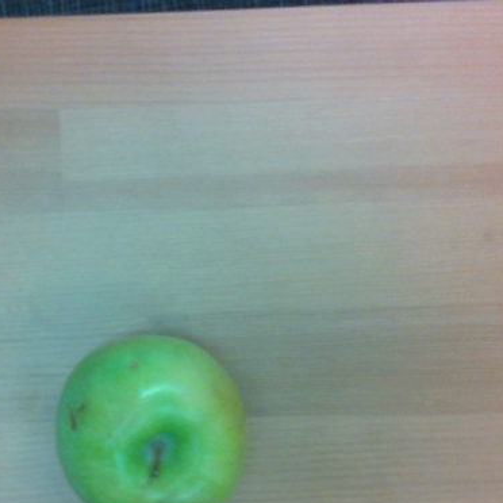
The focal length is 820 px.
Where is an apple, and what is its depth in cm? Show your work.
Position in the image: (150, 430)
Edge pixels: (57, 434), (245, 434)
Span in pixels = 245 - 57 = 188 px
Physical span ≈ 6.6 cm
Distance from the camera = focal length · physical span / span in pixels = 820 · 6.6 / 188 = 28.8 cm
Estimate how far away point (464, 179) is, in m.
0.330
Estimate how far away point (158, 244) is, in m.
0.332
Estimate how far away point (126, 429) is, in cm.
27.8
